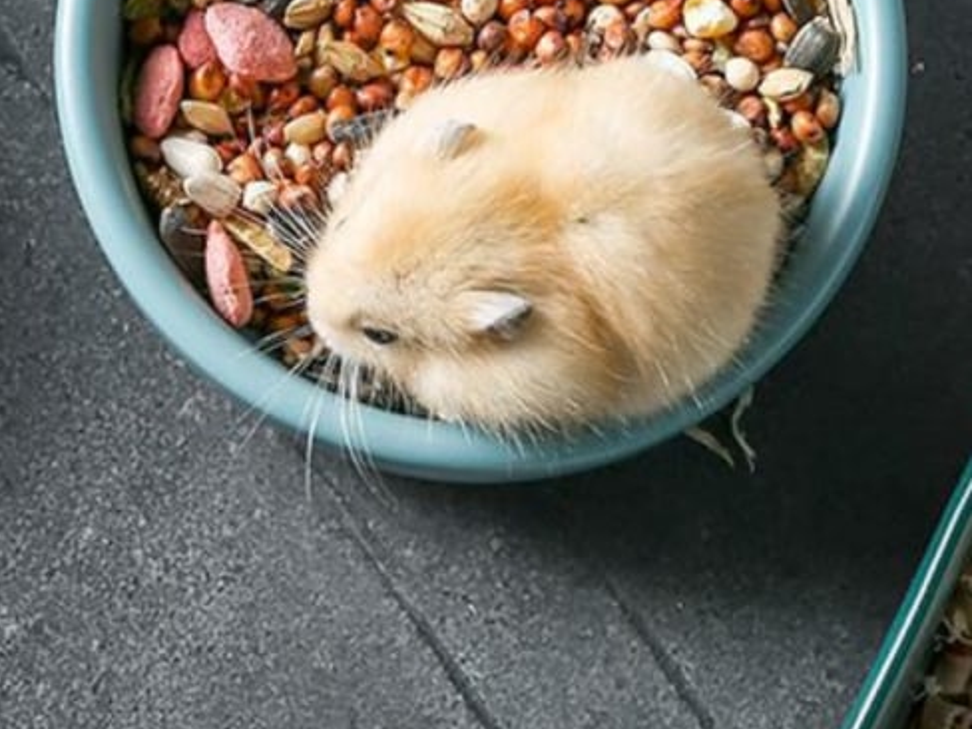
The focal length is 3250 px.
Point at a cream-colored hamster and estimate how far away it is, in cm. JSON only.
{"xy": [550, 245], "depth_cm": 42.3}
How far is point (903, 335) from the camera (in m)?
0.503
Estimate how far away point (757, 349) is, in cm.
44.6
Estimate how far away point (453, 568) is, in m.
0.499
